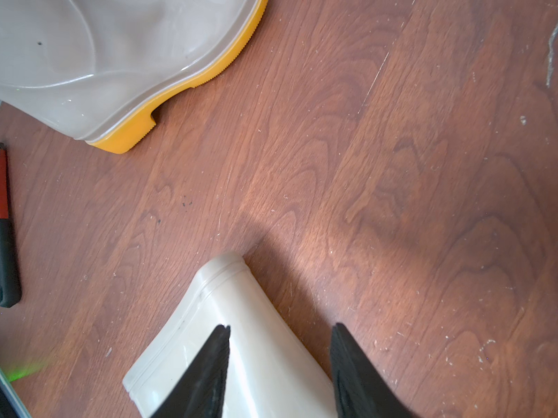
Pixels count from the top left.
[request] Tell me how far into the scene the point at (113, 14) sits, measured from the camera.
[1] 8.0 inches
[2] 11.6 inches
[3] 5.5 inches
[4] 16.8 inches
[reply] [1] 8.0 inches
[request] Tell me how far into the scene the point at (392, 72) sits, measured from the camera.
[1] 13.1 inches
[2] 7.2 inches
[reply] [2] 7.2 inches
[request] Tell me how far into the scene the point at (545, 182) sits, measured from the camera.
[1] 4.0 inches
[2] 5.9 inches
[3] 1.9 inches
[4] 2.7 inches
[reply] [2] 5.9 inches
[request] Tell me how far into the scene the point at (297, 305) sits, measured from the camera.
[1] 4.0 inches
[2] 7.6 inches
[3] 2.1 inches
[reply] [2] 7.6 inches
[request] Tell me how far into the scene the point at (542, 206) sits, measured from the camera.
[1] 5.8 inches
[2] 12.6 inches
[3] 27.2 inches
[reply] [1] 5.8 inches
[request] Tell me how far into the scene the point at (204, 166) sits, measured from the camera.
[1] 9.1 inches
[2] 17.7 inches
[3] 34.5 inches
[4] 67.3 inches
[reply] [1] 9.1 inches
